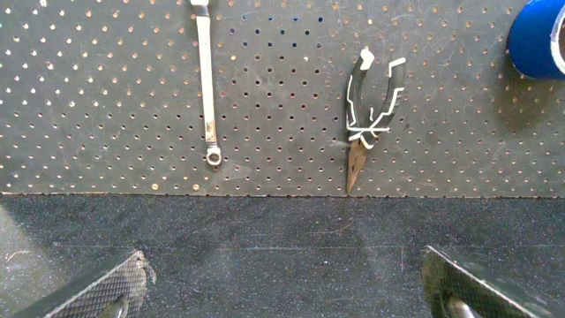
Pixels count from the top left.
From where the fingers are now, what move reaches the blue tape roll? Give all three directions.
23.2 cm to the right, 6.3 cm up and 24.3 cm forward, gripper frame.
I want to know the distance between the gripper fingertips and the pliers.
About 27.4 cm straight-line.
How far forward along the gripper's pointing direction does the wrench sit relative to the gripper's fingertips?
About 23.8 cm.
